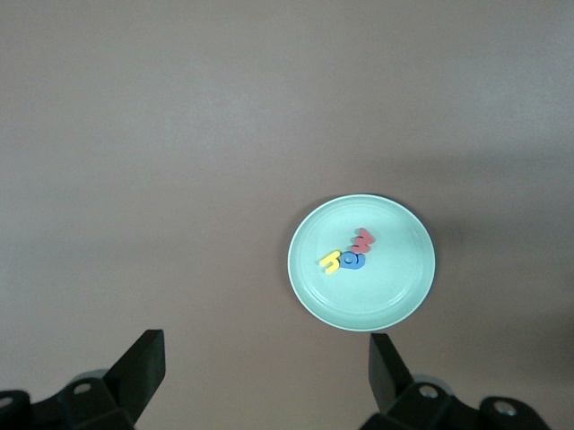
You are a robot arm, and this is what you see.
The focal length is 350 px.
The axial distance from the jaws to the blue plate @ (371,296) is 335 mm.
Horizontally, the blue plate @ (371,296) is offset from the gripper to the right.
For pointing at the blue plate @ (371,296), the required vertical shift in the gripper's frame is down.
